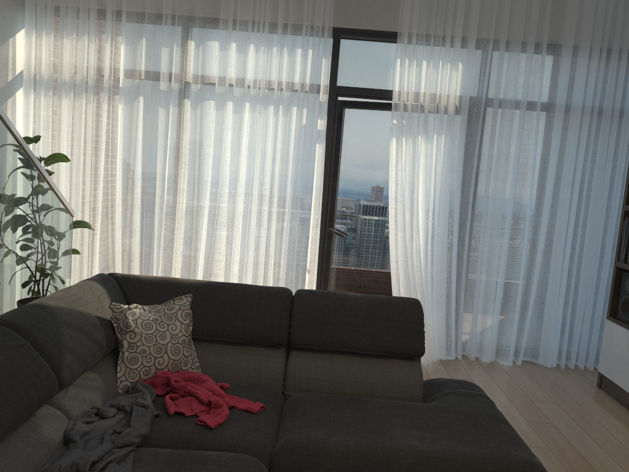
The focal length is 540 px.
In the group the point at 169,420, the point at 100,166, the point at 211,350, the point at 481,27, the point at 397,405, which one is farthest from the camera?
the point at 100,166

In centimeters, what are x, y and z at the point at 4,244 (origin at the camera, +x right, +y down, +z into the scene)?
(-124, 3, 218)

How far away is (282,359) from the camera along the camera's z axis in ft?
8.40

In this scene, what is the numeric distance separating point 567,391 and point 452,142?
1929 millimetres

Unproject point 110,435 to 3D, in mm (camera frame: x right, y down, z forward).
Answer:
(-683, 669, 1827)

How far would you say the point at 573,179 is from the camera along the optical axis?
4.13 metres

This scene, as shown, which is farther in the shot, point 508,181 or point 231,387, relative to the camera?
point 508,181

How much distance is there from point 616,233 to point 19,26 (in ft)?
15.7

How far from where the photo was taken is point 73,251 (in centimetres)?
413

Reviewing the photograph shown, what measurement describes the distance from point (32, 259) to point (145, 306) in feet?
1.74

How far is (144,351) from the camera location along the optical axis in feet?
7.57

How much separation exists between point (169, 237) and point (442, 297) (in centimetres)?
215

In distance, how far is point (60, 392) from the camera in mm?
1938

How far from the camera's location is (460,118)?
4.04 metres

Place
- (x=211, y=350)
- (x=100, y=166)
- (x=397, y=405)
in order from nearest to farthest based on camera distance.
(x=397, y=405) < (x=211, y=350) < (x=100, y=166)

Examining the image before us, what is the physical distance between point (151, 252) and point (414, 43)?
2566mm

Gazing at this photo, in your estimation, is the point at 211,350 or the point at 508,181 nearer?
the point at 211,350

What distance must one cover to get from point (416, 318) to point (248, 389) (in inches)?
34.1

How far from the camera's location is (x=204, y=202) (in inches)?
169

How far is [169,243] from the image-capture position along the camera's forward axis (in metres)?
4.23

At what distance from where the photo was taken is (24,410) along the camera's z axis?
163cm

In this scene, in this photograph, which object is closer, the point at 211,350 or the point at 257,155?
the point at 211,350

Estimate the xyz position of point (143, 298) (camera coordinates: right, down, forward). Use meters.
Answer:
(-0.83, 0.30, 2.63)
